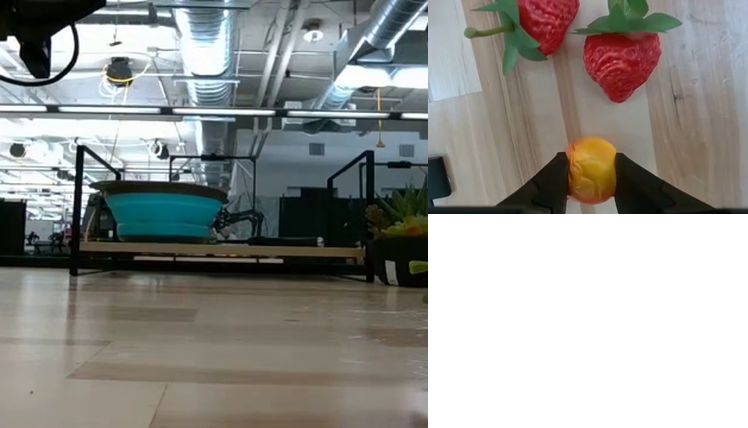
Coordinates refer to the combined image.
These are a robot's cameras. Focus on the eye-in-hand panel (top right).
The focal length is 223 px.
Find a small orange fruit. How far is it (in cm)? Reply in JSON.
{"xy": [591, 169], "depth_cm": 9.4}
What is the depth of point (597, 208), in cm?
12.5
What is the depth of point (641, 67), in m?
0.09
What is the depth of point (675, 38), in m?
0.10
